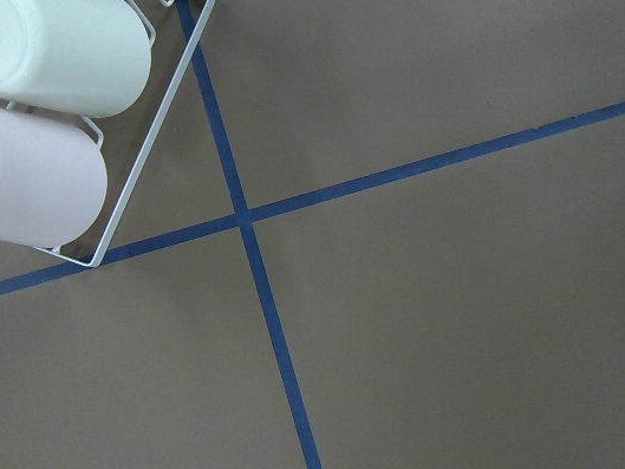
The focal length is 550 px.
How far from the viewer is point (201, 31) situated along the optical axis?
0.42 meters

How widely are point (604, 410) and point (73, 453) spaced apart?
380mm

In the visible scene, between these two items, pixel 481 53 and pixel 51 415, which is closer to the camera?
pixel 51 415

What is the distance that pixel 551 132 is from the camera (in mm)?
418

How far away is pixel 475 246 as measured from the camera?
408mm

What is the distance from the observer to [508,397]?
39.6 cm

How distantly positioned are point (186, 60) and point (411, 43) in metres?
0.17

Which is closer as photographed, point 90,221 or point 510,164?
point 90,221

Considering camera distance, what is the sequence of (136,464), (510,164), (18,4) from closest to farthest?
(18,4) < (136,464) < (510,164)

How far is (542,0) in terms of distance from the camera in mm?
430

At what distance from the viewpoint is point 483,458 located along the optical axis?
39.2 centimetres

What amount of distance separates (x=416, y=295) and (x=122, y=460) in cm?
23.8

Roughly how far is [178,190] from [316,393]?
179mm

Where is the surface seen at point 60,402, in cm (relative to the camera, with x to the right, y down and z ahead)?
(-17.7, 11.8, 39.1)

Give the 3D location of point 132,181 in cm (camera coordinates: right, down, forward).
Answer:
(-13.2, -3.9, 40.6)

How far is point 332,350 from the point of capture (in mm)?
398

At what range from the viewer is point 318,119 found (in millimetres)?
417

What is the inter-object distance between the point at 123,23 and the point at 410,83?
0.21 m

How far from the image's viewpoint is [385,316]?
0.40 m

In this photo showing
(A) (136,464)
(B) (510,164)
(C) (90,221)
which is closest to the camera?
(C) (90,221)

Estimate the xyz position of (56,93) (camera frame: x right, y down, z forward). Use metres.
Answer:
(-0.130, -0.071, 0.280)

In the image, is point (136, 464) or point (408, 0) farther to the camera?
point (408, 0)

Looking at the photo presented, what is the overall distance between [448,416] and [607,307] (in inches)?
5.67
